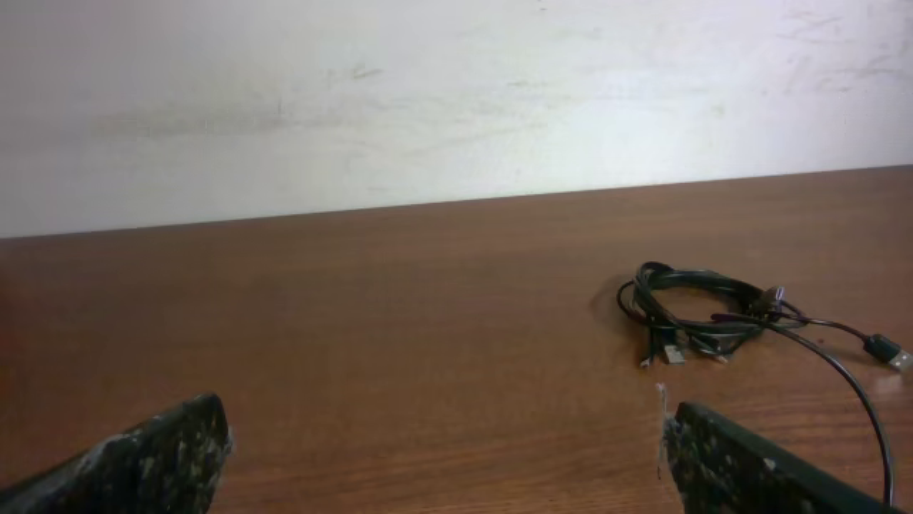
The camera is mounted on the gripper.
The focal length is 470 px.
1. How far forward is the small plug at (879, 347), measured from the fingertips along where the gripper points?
19.6 cm
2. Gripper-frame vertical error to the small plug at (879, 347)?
down 12.9 cm
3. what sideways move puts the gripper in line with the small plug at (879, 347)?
right 30.1 cm
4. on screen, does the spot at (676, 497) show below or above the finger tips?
below
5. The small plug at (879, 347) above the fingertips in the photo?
yes
